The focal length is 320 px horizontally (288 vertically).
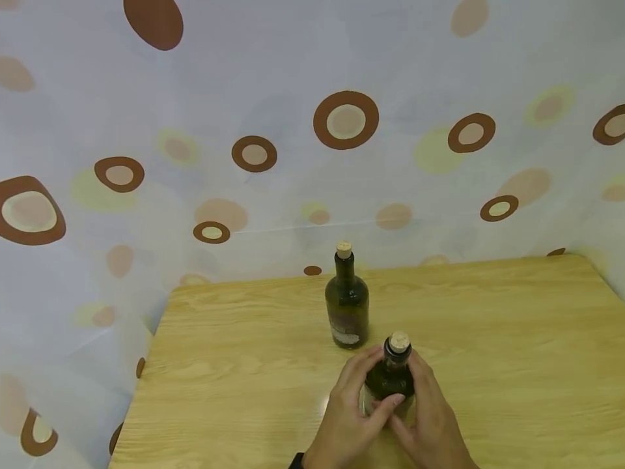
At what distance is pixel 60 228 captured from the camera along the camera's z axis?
454 millimetres

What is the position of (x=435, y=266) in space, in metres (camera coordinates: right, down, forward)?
(0.296, 0.085, 0.768)

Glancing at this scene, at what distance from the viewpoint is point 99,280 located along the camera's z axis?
1.966 ft

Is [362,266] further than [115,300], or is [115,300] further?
[362,266]

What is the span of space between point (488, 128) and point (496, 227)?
0.263m

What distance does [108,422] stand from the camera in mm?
586

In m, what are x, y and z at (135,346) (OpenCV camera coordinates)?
(-0.358, 0.252, 0.656)

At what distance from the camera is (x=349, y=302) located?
20.76 inches

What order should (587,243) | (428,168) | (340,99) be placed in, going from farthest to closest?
(587,243)
(428,168)
(340,99)

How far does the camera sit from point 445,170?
572 millimetres

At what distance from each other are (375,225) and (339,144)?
22.1cm

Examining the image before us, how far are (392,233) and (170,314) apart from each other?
54.8 cm

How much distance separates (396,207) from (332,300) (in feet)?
0.801

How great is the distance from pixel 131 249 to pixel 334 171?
17.12 inches

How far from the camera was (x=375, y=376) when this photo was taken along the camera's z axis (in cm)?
42.1

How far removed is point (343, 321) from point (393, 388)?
16.5cm

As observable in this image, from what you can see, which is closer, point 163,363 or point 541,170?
point 541,170

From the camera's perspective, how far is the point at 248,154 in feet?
1.772

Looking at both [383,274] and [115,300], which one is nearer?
[115,300]

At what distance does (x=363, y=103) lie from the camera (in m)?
0.479

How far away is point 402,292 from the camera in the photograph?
0.735m

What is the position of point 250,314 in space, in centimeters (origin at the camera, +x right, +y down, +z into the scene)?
(-13.8, 20.0, 72.9)

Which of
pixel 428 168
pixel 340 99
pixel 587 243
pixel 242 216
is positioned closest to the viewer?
pixel 340 99
